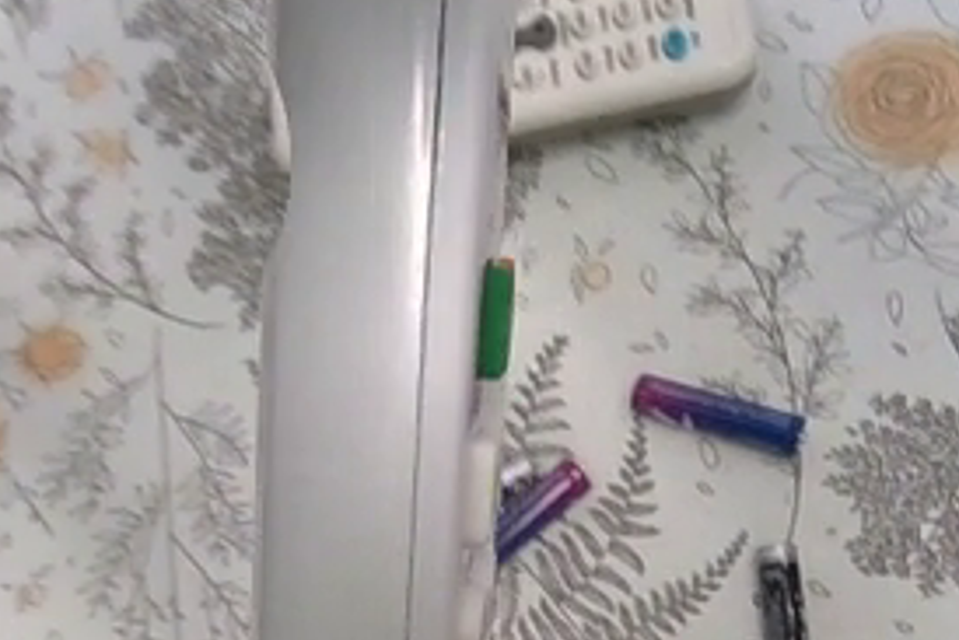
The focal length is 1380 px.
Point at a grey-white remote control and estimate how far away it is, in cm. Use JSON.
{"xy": [379, 302], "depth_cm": 10.3}
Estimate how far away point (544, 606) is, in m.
0.35
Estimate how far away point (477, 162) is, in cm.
10.0
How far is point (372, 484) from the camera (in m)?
0.11
